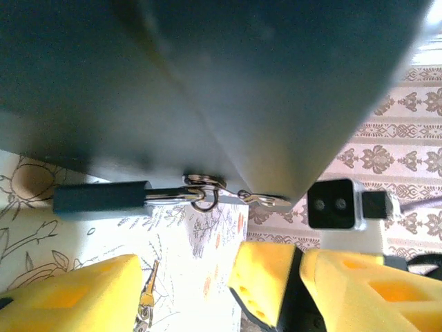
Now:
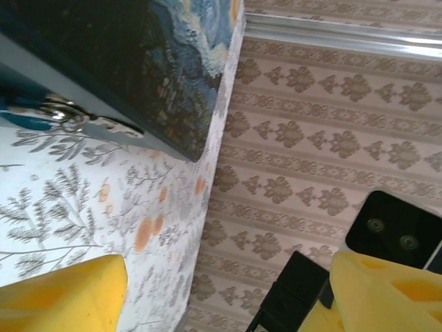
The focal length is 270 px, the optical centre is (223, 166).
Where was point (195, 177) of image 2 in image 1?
[237, 215]
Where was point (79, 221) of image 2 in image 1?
[164, 291]
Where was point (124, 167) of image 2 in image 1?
[192, 221]
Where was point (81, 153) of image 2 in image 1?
[163, 217]
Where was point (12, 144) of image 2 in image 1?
[117, 226]
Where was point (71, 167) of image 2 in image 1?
[157, 235]
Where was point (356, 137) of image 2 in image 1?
[388, 150]
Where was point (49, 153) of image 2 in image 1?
[142, 225]
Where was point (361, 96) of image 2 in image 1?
[385, 109]
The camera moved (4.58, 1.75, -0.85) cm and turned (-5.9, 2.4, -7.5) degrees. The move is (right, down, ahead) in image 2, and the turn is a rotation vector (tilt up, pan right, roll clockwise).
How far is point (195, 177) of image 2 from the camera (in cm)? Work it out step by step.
Match in image 1: (237, 215)
Lens distortion: small
With the camera's turn undone = (237, 215) rotated by (5.9, -2.4, 7.5) degrees = (221, 187)
Shift in x = 221 - 195 = 26 px
Pixels from centre = 221 - 223 = -2 px
Depth = (focal length × move right - pixels from centre × move ahead) / shift = (270 × 4.58 - (-2) × (-0.85)) / 26 = (1236.6 - 1.7) / 26 = 1234.9 / 26 = 47.5 cm
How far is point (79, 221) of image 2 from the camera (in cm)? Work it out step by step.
Match in image 1: (164, 291)
Lens distortion: small
With the camera's turn undone = (164, 291) rotated by (5.9, -2.4, 7.5) degrees = (141, 251)
Shift in x = 141 - 79 = 62 px
Pixels from centre = 141 - 223 = -82 px
Depth = (focal length × move right - pixels from centre × move ahead) / shift = (270 × 4.58 - (-82) × (-0.85)) / 62 = (1236.6 - 69.7) / 62 = 1166.9 / 62 = 18.8 cm
